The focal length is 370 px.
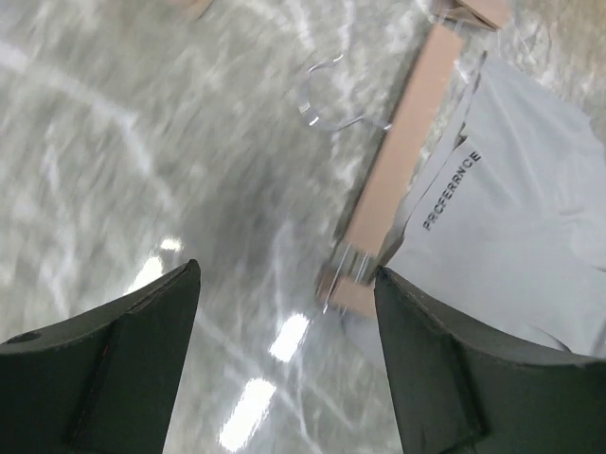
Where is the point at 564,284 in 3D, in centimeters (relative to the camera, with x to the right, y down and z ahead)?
(24.0, 5.0, 33.4)

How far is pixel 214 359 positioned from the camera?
0.844 feet

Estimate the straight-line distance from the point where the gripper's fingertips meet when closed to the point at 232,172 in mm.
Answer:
136

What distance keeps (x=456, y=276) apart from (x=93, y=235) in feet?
0.904

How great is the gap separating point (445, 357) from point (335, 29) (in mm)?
280

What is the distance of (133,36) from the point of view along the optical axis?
0.822 feet

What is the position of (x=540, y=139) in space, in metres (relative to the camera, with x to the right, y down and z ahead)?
(0.215, -0.081, 0.331)

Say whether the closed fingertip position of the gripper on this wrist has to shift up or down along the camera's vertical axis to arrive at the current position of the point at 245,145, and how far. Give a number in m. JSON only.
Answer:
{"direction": "up", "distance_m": 0.078}

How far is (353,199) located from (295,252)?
0.202 ft

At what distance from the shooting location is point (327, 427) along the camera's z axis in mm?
276

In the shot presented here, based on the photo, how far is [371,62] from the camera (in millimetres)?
294

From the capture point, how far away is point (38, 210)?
9.17 inches

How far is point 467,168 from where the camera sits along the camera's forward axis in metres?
0.312

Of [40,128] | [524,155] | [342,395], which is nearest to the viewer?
[40,128]

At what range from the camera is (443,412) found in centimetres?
7.7

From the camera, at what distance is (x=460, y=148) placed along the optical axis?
31.2 cm

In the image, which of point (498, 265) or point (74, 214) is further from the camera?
point (498, 265)

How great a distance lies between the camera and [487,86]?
1.051ft

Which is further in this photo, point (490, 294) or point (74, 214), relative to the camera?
point (490, 294)

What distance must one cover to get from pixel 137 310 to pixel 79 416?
2.8 cm

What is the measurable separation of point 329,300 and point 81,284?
16.8cm

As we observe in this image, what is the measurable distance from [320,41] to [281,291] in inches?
7.62

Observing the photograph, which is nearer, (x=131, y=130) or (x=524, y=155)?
(x=131, y=130)

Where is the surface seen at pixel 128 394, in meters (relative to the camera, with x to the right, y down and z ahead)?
(-0.042, 0.040, 0.090)

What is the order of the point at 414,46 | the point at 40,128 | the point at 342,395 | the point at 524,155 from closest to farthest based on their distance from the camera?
the point at 40,128
the point at 342,395
the point at 414,46
the point at 524,155

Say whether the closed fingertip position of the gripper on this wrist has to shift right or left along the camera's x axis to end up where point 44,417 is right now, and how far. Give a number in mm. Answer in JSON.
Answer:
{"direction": "left", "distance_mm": 38}

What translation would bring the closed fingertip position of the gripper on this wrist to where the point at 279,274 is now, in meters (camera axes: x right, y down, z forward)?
(-0.010, 0.015, 0.121)
